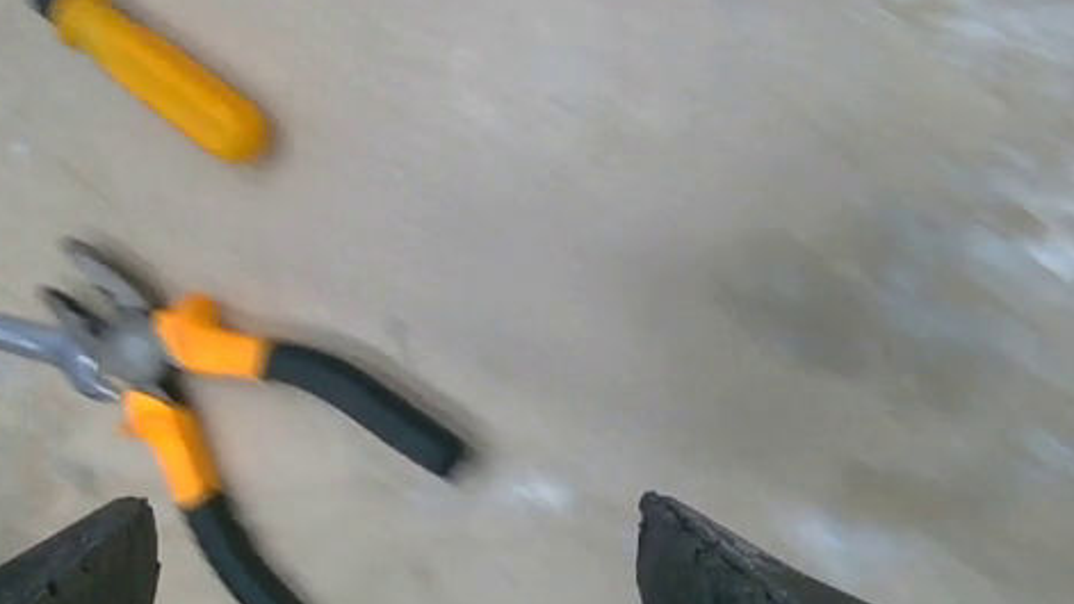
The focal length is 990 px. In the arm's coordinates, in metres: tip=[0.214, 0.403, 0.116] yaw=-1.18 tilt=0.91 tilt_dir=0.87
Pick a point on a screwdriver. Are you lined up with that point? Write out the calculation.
Screwdriver: pixel (153, 69)
Spot straight below the gripper: (600, 452)
Offset right in the image ≈ -0.113 m
Offset up in the image ≈ 0.096 m
Image right, in the arm's axes = (cos(yaw), sin(yaw)) = (cos(-1.18), sin(-1.18)) = (0.381, -0.925)
Image up, in the arm's axes = (-sin(yaw), cos(yaw)) = (0.925, 0.381)
Move = offset right * image right + offset up * image up = -0.113 * (0.381, -0.925) + 0.096 * (0.925, 0.381) = (0.046, 0.141) m
New position = tip + move = (0.214, 0.403) + (0.046, 0.141) = (0.260, 0.544) m
Distance to move = sqrt(0.046^2 + 0.141^2) = 0.148 m
Lined up (within 0.02 m)? 0.148 >= 0.02, so no
